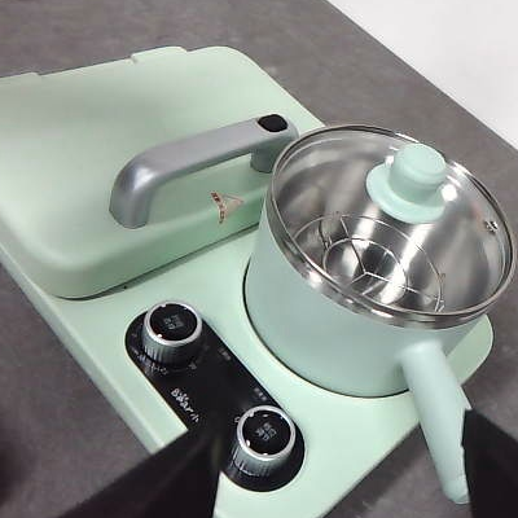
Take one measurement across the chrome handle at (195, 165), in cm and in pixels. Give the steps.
True span ≈ 13.4 cm
Edges: (110, 202), (292, 124)
Span in pixels = √((292 − 110)² + (202 − 124)²) = 198 px
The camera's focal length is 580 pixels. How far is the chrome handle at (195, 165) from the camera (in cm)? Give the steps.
Depth = focal length × true span ÷ span in pixels = 580 × 13.4 ÷ 198 = 39.3 cm
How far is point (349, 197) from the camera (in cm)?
39.2
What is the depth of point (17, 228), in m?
0.34
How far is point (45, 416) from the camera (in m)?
0.36
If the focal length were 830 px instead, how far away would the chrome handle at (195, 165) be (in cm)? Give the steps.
Depth = focal length × true span ÷ span in pixels = 830 × 13.4 ÷ 198 = 56.2 cm
